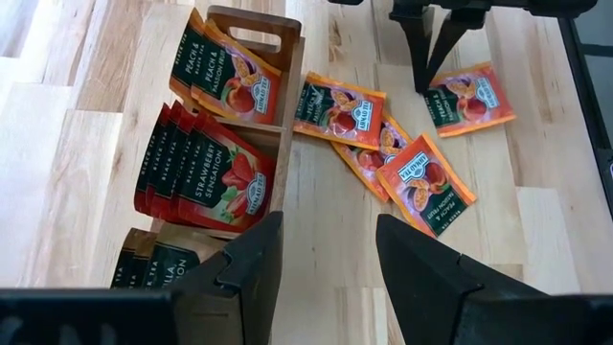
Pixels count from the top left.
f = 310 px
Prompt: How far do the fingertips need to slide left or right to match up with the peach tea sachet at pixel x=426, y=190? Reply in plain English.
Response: Close to 9.1 centimetres to the right.

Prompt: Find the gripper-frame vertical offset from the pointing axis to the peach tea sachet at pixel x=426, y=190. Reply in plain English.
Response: It's 4.8 centimetres down.

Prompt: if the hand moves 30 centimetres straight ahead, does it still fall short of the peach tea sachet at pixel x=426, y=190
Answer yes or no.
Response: No.

